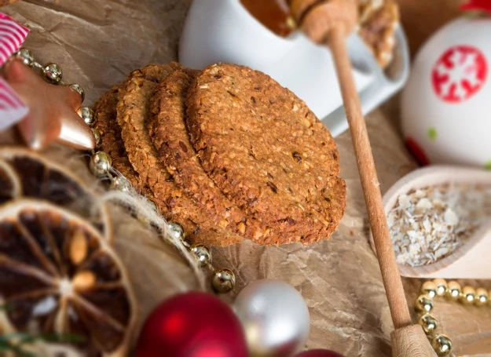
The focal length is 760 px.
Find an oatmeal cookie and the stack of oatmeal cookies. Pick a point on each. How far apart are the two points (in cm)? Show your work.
Oatmeal cookie: at (150, 158), depth ≈ 25.5 cm
Stack of oatmeal cookies: at (224, 154), depth ≈ 25.2 cm
Gap across the image ≈ 2.5 cm
Depth gap = 25.5 - 25.2 = 0.3 cm
Straight-line distance = sqrt(gap across the image^2 + depth gap^2) = sqrt(2.5^2 + 0.3^2) = 2.5 cm
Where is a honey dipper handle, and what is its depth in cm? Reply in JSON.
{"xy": [370, 181], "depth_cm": 29.3}
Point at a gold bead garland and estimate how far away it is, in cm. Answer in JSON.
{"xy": [122, 182], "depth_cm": 24.6}
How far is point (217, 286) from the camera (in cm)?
25.3
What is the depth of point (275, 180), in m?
0.261
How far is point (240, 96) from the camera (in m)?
0.277
